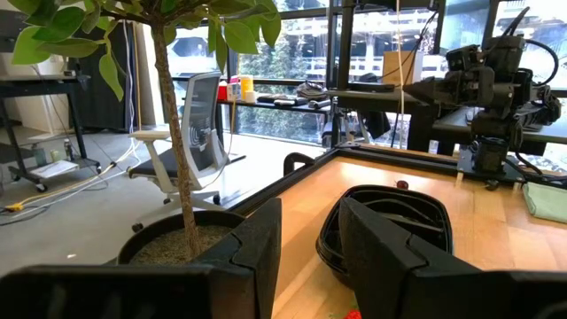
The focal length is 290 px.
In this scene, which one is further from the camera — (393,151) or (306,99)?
(306,99)

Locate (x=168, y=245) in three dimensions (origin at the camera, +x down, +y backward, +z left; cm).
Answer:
(8.1, -28.1, 11.5)

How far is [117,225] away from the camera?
81.98 inches

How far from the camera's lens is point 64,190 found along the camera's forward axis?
262.1 cm

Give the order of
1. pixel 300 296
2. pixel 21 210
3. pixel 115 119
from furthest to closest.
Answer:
pixel 115 119 > pixel 21 210 > pixel 300 296

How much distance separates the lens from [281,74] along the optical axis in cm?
363.2

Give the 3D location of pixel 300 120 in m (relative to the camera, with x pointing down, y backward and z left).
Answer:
(-0.522, -3.563, -0.182)

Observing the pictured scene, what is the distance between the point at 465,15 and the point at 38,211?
119.38 inches

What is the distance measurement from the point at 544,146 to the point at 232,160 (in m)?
2.782

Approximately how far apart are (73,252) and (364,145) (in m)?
1.912

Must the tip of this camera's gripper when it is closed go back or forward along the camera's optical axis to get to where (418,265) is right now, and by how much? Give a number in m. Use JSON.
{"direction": "back", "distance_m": 0.051}

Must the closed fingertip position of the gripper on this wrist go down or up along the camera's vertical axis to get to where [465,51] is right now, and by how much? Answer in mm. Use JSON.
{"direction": "up", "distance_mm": 228}

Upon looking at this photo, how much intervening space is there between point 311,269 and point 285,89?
3.189 m

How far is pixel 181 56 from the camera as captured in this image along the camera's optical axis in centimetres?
388.3

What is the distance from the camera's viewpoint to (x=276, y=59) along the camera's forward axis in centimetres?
362.1

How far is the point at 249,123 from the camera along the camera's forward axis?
390.3cm

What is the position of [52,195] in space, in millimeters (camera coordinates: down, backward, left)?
(297, -2540, 2090)

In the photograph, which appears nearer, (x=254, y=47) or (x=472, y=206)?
(x=254, y=47)

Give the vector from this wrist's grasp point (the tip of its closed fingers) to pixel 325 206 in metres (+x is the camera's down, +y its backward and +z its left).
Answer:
(0.062, -0.414, -0.062)

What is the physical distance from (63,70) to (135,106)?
45.27 inches

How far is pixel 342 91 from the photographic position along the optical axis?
118.6 centimetres

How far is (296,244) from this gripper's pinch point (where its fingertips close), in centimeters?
32.0

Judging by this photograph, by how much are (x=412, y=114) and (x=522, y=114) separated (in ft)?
1.224

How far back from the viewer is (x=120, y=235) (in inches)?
77.11

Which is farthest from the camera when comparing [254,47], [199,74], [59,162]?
[59,162]

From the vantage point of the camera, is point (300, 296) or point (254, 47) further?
point (300, 296)

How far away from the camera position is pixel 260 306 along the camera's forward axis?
66 mm
